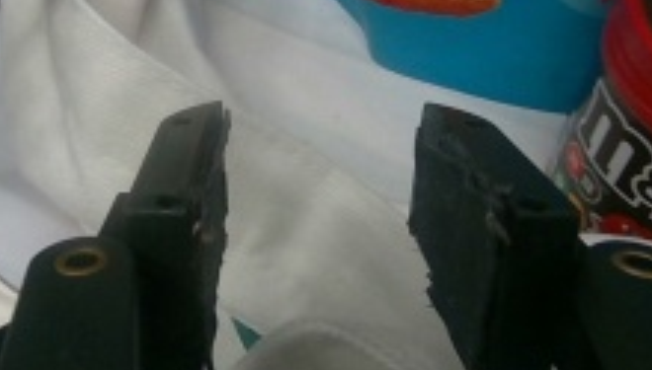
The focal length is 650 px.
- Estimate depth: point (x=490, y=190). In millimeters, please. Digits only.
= 81
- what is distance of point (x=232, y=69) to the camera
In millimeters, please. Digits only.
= 224
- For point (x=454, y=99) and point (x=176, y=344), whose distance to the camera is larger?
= point (x=454, y=99)
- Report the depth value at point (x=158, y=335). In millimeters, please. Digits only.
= 75
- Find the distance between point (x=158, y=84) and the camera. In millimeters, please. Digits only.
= 121
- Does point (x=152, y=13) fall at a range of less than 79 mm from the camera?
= no
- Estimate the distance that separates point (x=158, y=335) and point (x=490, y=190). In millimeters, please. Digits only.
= 43
